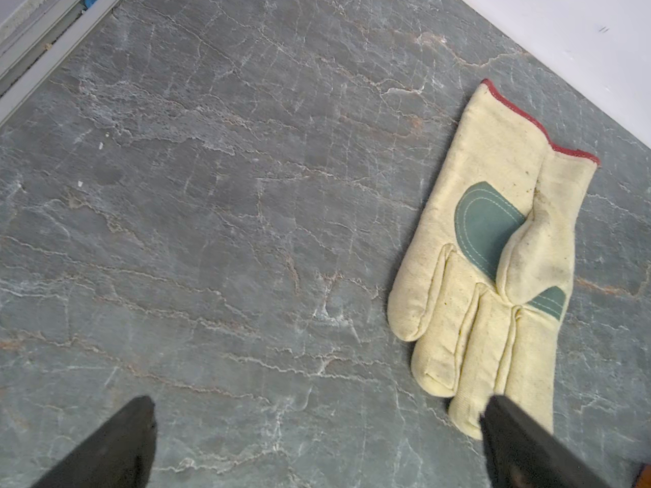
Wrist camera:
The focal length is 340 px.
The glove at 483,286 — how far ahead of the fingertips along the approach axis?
13.8 centimeters in the pointing direction.

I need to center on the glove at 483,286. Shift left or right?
Right, as far as I can tell.

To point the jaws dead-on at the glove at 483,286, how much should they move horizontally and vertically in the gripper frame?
It's 12.2 centimeters right and 6.2 centimeters down.

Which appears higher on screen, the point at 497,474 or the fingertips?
The fingertips are higher in the frame.

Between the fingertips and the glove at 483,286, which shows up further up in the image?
In the image, the glove at 483,286 appears further up.

